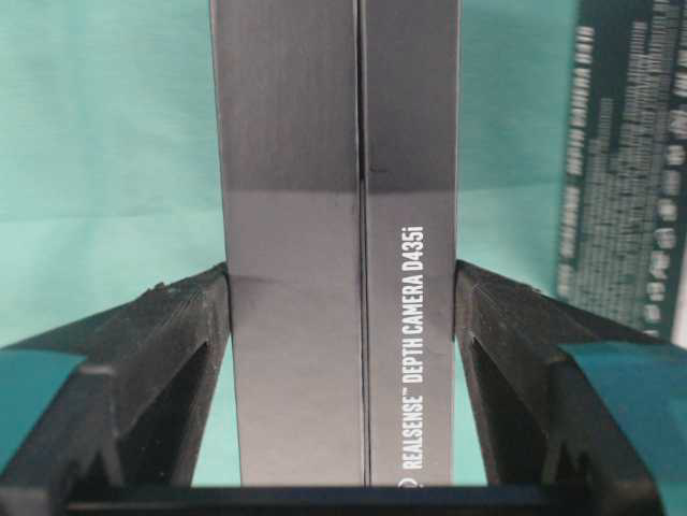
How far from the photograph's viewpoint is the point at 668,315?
7.59 inches

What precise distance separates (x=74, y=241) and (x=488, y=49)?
166 millimetres

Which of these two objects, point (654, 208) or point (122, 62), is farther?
point (122, 62)

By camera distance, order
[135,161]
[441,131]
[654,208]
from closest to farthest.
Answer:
[441,131]
[654,208]
[135,161]

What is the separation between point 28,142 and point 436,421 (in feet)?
0.56

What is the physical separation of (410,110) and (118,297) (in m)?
0.17

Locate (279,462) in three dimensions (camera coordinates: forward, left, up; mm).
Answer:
(160, 12, -49)

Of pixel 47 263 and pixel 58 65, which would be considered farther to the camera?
pixel 47 263

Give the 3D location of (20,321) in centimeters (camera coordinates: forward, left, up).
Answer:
(26.5, 12.2, -2.7)

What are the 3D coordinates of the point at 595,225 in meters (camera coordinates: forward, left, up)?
(0.239, -0.092, 0.010)

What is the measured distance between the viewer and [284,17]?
0.448 feet

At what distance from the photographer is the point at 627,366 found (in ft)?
0.31

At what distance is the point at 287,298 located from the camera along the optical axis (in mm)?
151

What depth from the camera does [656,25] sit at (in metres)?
0.19

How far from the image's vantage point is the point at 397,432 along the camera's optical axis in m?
0.16

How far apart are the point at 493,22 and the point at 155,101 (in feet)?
0.40

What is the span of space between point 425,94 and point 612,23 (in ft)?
0.35

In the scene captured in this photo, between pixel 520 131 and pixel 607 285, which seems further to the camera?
pixel 520 131

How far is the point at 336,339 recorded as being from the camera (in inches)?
6.04

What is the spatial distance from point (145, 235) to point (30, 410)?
177mm

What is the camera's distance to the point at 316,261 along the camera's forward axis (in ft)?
0.49

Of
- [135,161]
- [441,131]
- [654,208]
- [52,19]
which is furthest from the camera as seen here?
[135,161]

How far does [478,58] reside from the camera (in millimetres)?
241
